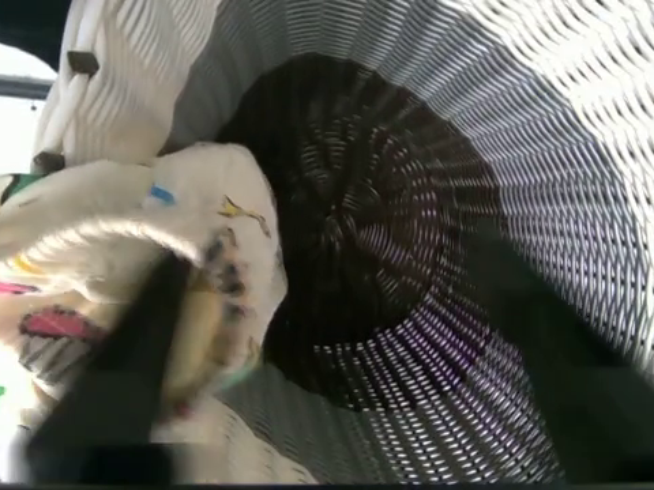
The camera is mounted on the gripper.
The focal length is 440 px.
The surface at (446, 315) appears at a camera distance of 22 in.
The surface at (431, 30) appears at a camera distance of 12 in.
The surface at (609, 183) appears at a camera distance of 12 in.
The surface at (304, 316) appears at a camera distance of 24 in.
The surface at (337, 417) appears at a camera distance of 18 in.
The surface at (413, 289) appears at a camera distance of 24 in.
